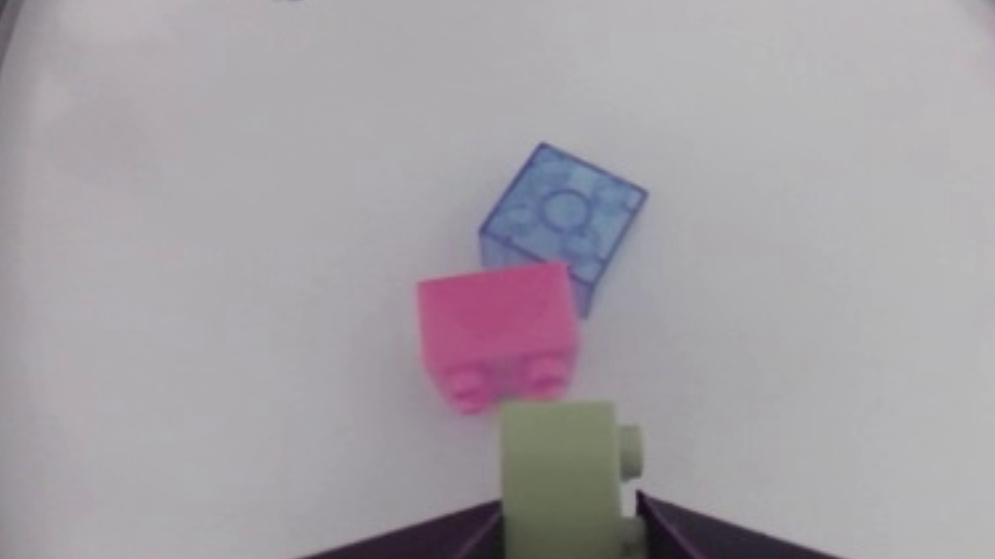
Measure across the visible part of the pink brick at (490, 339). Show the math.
Actual size ≈ 3.1 cm
Edges: (425, 351), (577, 325)
Apparent size = √((577 − 425)² + (351 − 325)²) = 154 px
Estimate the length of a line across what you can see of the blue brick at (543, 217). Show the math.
Actual size ≈ 3.0 cm
Edges: (503, 197), (613, 252)
Apparent size = √((613 − 503)² + (252 − 197)²) = 123 px
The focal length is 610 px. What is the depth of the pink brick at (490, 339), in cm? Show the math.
Depth = focal length × actual size ÷ apparent size = 610 × 3.1 ÷ 154 = 12.3 cm
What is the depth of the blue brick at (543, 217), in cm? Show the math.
Depth = focal length × actual size ÷ apparent size = 610 × 3.0 ÷ 123 = 14.9 cm
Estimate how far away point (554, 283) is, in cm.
12.4
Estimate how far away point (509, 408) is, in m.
0.098
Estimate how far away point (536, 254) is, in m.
0.140
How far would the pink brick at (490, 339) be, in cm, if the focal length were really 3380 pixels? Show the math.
Depth = focal length × actual size ÷ apparent size = 3380 × 3.1 ÷ 154 = 68.0 cm
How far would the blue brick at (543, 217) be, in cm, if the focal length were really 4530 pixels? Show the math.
Depth = focal length × actual size ÷ apparent size = 4530 × 3.0 ÷ 123 = 110.5 cm
